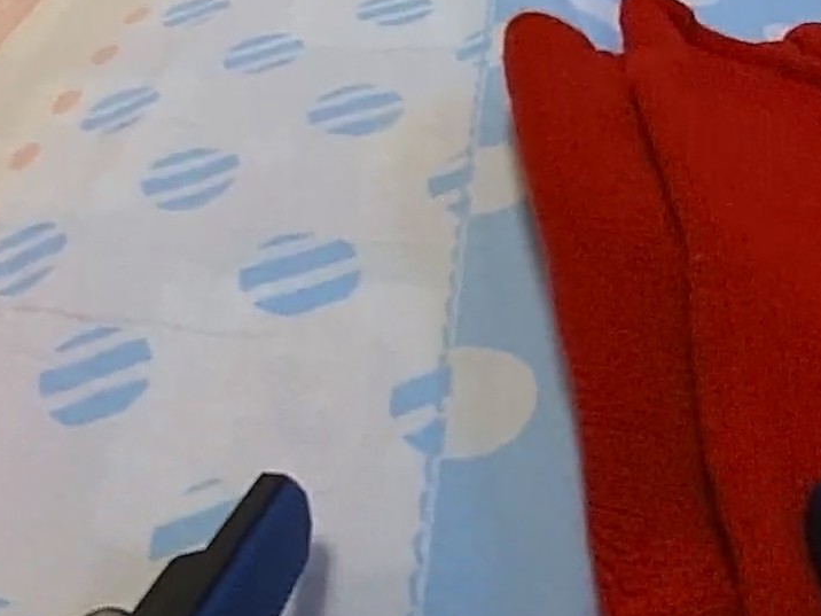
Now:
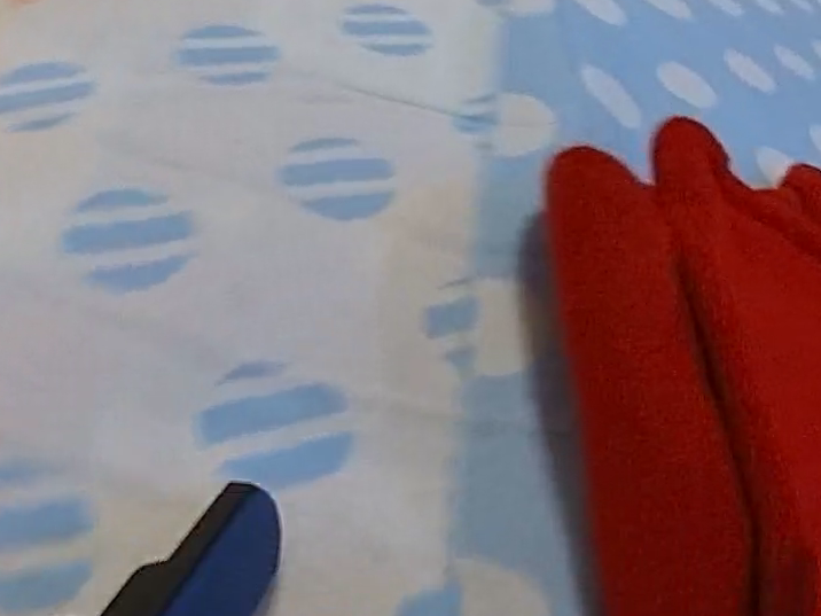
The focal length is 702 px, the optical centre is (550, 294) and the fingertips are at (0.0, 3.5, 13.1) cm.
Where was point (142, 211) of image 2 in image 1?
[200, 160]
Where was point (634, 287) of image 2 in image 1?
[588, 112]
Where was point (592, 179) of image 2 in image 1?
[539, 36]
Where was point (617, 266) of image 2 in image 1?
[569, 98]
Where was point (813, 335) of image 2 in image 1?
[804, 137]
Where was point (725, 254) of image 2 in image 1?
[688, 80]
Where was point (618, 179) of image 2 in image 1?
[568, 36]
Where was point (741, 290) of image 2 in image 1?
[710, 108]
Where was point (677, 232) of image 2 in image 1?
[636, 70]
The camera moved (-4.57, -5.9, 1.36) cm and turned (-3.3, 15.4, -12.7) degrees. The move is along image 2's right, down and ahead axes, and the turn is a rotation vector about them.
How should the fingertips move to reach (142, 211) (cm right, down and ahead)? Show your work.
Same point in image 1: (200, 160)
Lens distortion: too large to triangulate
Estimated depth ≈ 14.1 cm
Right of the camera ≈ -9.4 cm
Down from the camera ≈ -1.9 cm
Offset = (right, down, depth) − fingertips = (-9.4, -1.9, 14.1) − (0.0, 3.5, 13.1) = (-9.4, -5.4, 1.0) cm
Between the fingers? no
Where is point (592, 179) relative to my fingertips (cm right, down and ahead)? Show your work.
Same point in image 1: (539, 36)
Lens distortion: small
Without the rotation = (539, 36) rotated by (3.3, -15.4, 12.7) degrees = (410, -37)
Disparity in y = -37 − 179 = -216 px
Pixels from centre = -37 − 294 = -331 px
Depth = (focal length × move down − pixels from centre × move ahead) ÷ disparity = (702 × (-5.9) − (-331) × 1.36) ÷ (-216) = (-4141.8 − (-450.16)) ÷ (-216) = -3691.64 ÷ (-216) = 17.1 cm
Right of the camera = (x − centre x) × depth ÷ focal length = (592 − 550) × 17.1 ÷ 702 = 1.0 cm
Down from the camera = (y − centre y) × depth ÷ focal length = (179 − 294) × 17.1 ÷ 702 = -2.8 cm
Offset = (right, down, depth) − fingertips = (1.0, -2.8, 17.1) − (0.0, 3.5, 13.1) = (1.0, -6.3, 4.0) cm
Between the fingers? no
